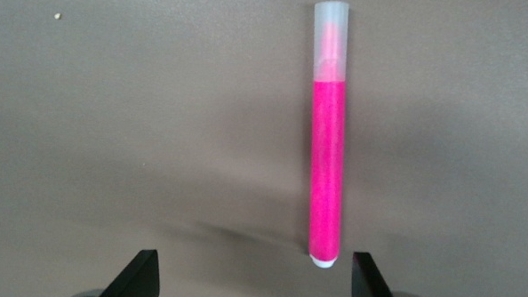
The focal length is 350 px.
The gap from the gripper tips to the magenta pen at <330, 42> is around 10.8 centimetres.
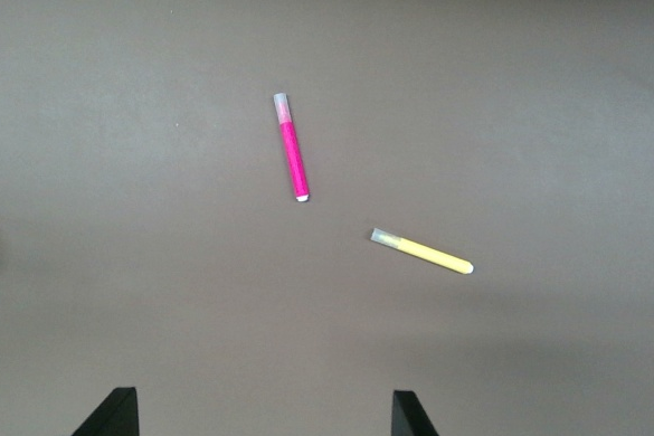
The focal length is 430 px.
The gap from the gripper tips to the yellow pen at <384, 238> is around 40.2 centimetres.
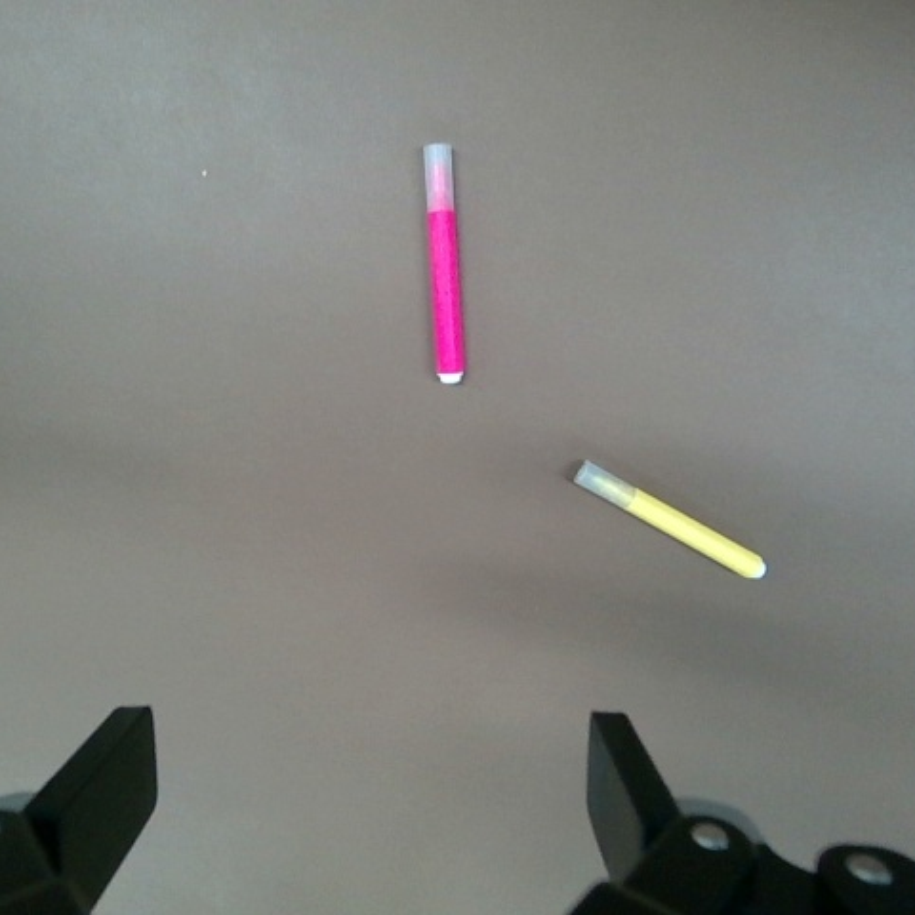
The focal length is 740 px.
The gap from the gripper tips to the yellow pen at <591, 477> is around 31.1 centimetres.
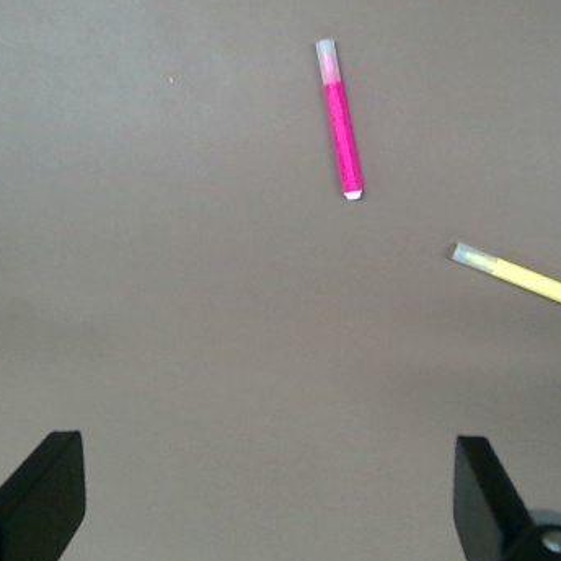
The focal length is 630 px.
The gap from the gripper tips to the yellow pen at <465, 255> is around 39.4 centimetres.
